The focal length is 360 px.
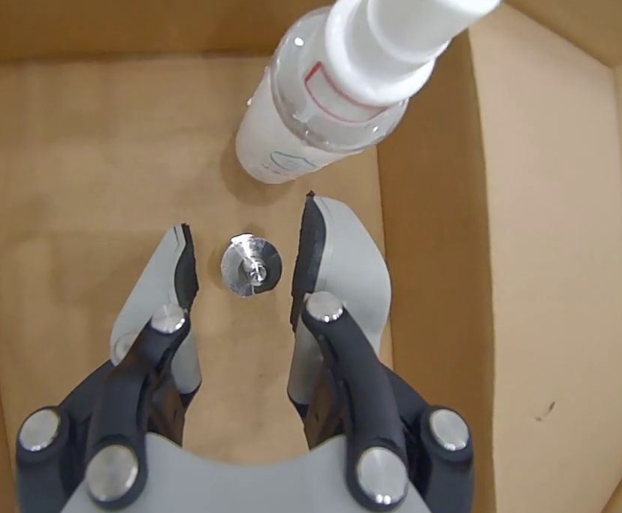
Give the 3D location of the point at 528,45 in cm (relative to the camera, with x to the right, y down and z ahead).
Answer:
(10.4, -10.0, 17.0)

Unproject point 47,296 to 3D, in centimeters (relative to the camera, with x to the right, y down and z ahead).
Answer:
(-12.8, 2.0, 16.0)

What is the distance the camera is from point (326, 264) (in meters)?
0.10

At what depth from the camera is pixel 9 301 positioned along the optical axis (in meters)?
0.15

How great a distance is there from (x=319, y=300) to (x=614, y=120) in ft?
0.96

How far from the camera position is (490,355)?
15.7 cm

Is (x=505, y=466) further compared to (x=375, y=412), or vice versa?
(x=505, y=466)

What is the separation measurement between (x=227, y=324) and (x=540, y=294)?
0.15 m

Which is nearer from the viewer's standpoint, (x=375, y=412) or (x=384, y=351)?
(x=375, y=412)

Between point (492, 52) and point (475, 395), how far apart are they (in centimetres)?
14.7

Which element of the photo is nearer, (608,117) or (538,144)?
(538,144)

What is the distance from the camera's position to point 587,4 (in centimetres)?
17.1

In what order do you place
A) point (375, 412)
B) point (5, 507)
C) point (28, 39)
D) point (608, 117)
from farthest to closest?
point (608, 117)
point (5, 507)
point (28, 39)
point (375, 412)

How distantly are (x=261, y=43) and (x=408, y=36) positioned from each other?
137 millimetres

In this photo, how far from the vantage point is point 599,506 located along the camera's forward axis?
26.4 centimetres

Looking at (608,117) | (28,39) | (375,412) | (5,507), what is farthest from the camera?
(608,117)

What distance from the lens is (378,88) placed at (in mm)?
76

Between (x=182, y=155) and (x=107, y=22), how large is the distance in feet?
0.21

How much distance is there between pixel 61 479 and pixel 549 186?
8.51 inches

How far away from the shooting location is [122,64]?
0.16 metres

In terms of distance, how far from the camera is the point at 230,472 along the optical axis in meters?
0.06

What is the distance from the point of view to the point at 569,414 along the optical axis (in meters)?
0.21

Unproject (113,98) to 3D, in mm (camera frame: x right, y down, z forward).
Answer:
(-98, -78, 159)
